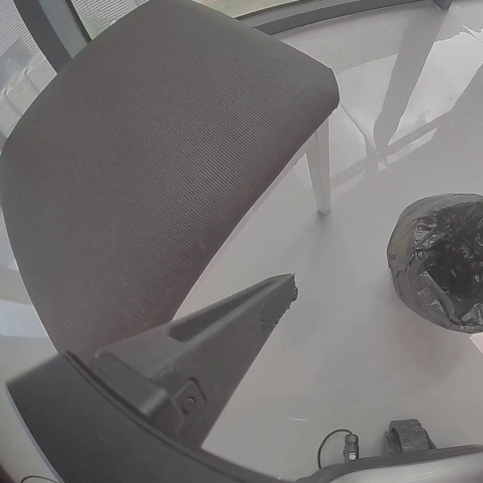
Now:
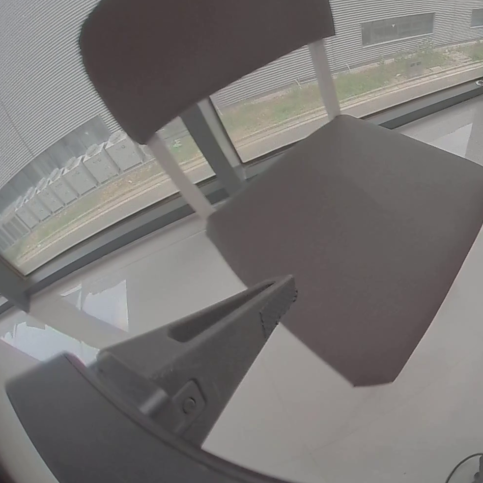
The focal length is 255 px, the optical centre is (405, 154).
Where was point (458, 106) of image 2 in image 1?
[382, 12]
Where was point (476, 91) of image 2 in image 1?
out of view
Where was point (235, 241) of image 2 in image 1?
out of view
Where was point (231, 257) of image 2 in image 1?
out of view
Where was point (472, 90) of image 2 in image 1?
out of view
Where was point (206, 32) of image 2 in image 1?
out of view
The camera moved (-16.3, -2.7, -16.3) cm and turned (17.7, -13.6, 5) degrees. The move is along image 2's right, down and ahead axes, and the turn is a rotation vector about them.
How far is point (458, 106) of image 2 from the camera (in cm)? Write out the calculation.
In image 1: (382, 12)
Lens distortion: too large to triangulate
Estimated depth ~ 137.2 cm
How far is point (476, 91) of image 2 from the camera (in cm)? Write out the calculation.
In image 1: out of view, so can't triangulate
Estimated depth ~ 142.3 cm
